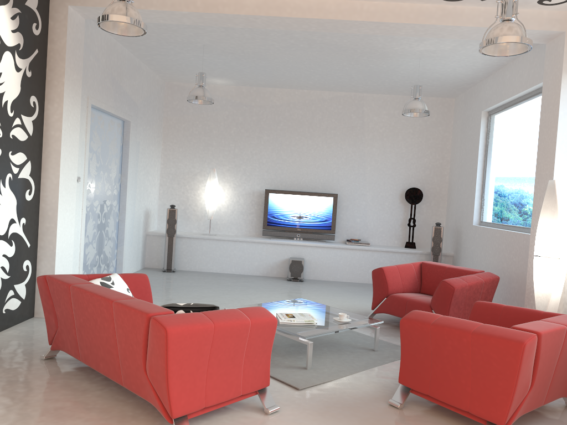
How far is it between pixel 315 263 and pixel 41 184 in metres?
4.94

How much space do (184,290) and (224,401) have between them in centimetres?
418

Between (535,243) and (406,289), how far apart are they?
175 centimetres

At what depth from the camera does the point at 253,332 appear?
10.5 ft

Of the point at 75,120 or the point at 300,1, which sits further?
the point at 75,120

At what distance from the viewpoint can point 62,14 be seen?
513cm

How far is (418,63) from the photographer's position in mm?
7079

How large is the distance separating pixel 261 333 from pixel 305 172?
6328 mm

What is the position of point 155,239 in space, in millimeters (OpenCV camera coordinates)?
(-2318, 488, 8918)

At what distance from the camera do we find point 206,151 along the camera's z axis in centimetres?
943

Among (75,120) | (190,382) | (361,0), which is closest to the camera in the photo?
(190,382)

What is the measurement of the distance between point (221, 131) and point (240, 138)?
0.37 metres

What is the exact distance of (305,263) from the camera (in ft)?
28.9

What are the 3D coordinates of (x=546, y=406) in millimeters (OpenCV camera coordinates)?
(1993, 1472, 3724)

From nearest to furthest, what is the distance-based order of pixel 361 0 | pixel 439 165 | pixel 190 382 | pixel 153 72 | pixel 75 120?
pixel 190 382 < pixel 361 0 < pixel 75 120 < pixel 153 72 < pixel 439 165

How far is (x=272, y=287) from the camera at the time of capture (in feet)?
25.6

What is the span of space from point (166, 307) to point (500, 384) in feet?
7.03

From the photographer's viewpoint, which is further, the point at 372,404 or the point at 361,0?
the point at 361,0

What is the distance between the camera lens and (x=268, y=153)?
939cm

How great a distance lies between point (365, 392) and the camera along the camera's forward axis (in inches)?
149

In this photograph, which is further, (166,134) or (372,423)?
(166,134)

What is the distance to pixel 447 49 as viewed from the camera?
6373mm

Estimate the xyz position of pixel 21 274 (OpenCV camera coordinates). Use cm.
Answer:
(-264, 62, 494)
